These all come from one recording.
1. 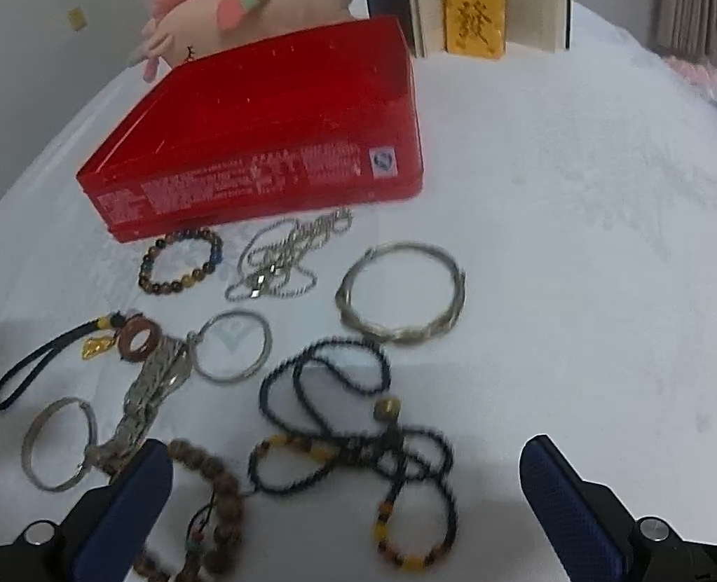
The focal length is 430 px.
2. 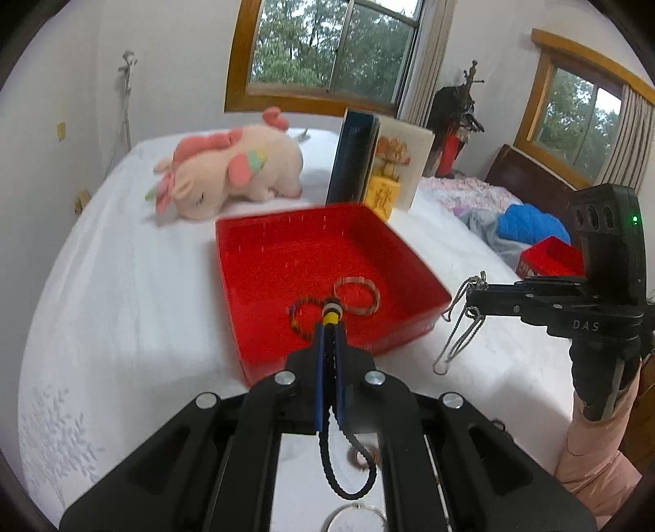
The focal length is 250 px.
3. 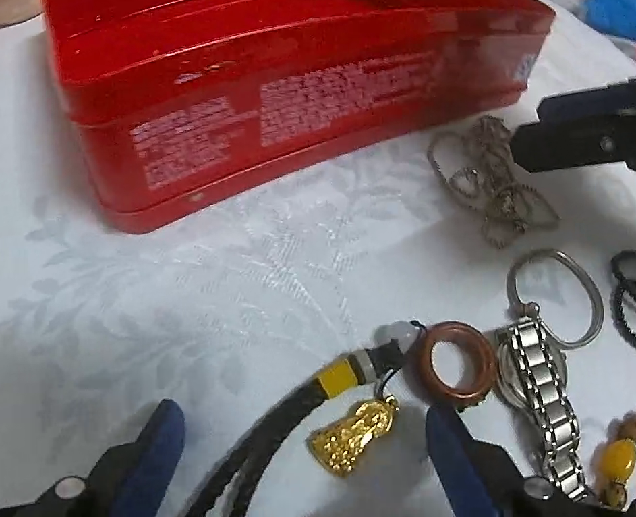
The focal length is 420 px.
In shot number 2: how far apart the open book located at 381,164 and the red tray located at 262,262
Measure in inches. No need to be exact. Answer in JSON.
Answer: {"value_in": 12}
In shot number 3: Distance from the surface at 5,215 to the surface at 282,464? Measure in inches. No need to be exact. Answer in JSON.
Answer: {"value_in": 6}
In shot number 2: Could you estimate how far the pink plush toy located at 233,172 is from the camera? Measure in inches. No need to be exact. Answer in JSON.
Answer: {"value_in": 15}
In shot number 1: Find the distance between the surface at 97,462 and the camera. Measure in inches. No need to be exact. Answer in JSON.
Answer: {"value_in": 7}
